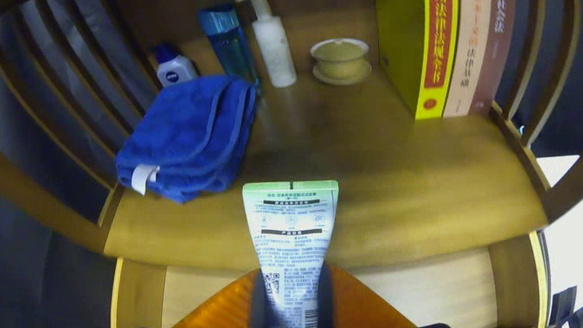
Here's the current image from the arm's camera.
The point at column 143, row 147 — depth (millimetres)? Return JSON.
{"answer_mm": 281}

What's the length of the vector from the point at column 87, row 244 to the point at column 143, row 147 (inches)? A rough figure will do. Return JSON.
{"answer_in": 6}

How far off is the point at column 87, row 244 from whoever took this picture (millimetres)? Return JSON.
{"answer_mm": 236}

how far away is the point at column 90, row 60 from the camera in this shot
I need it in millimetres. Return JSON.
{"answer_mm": 258}

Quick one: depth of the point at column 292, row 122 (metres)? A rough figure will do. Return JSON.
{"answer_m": 0.34}

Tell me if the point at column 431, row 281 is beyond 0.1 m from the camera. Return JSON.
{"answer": true}

